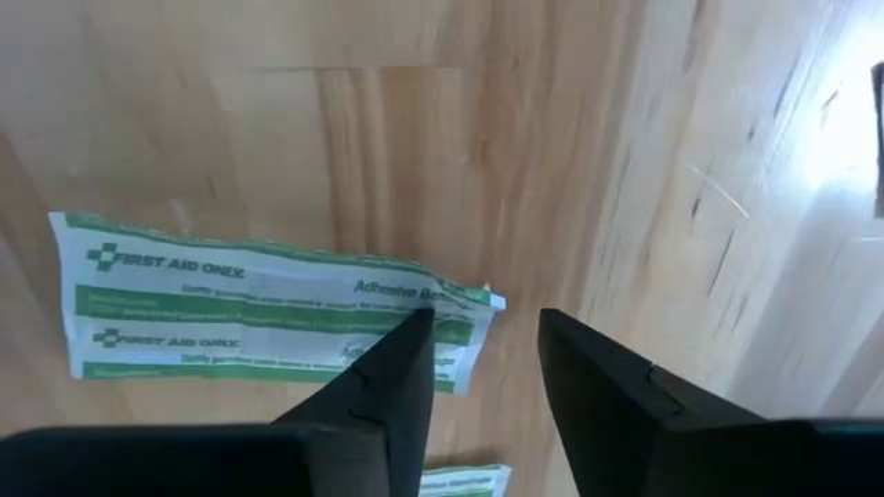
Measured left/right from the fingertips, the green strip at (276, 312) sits 0.050 m to the left.
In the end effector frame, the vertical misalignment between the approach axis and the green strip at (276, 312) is 0.007 m up.
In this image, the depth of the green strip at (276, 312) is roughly 0.100 m.
